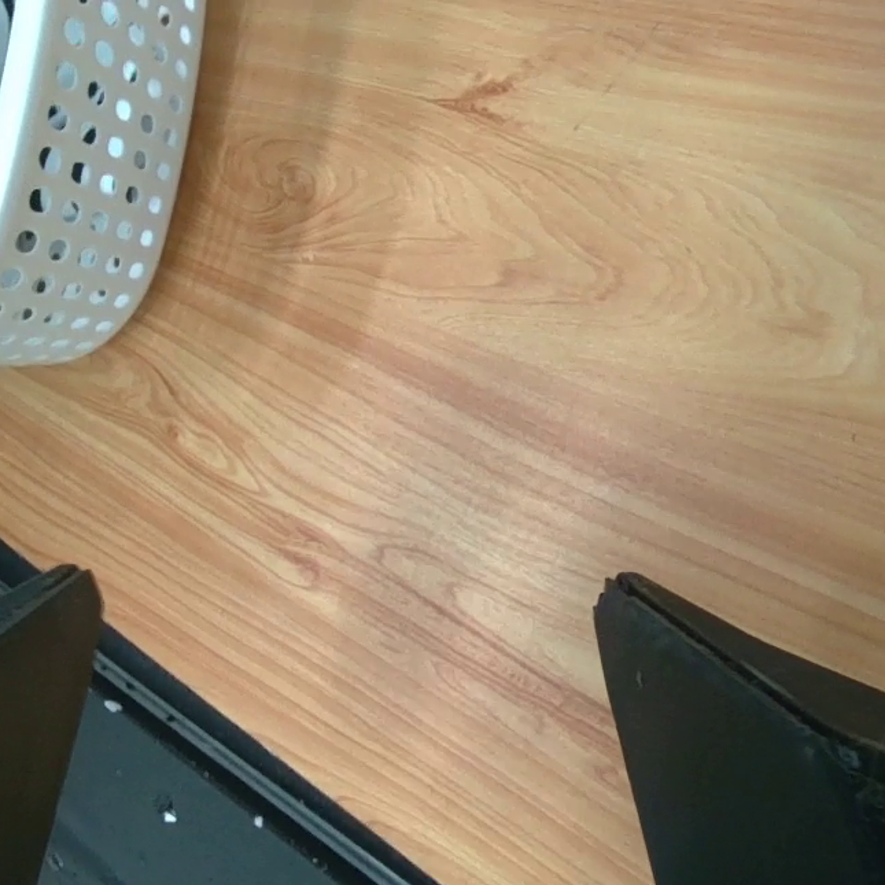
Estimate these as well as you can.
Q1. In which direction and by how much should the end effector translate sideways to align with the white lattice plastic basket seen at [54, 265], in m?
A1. My estimate is 0.083 m to the left.

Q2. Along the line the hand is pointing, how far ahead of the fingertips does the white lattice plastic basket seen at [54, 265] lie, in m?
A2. I'd say 0.130 m.

